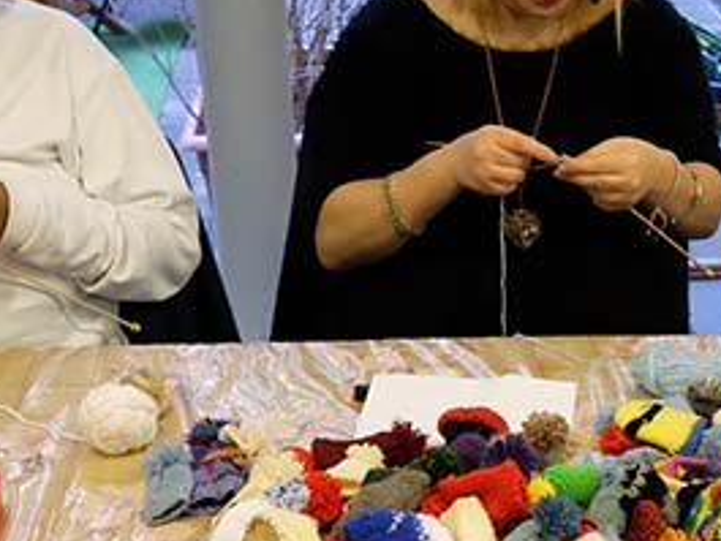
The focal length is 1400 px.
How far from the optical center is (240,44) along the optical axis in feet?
9.43

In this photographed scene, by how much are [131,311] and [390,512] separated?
0.78 meters

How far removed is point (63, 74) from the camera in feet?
6.17

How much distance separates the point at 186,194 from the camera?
75.6 inches

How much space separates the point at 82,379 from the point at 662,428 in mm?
671

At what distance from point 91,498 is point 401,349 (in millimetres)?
432

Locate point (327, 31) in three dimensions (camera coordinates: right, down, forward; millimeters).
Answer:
(-61, -495, 2984)

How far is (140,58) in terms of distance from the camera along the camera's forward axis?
3.08 m

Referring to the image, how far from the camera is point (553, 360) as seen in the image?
164cm

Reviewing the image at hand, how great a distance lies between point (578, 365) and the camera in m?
1.63

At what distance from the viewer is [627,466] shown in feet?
4.42

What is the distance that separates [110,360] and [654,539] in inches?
28.7

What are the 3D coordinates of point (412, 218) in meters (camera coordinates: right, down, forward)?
(0.07, -0.07, 1.84)

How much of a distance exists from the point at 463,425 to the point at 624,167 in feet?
1.58

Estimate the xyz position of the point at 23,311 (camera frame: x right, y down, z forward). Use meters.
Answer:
(-0.42, 0.05, 1.81)

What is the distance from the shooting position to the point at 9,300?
181 centimetres

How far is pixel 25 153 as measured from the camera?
6.01 feet
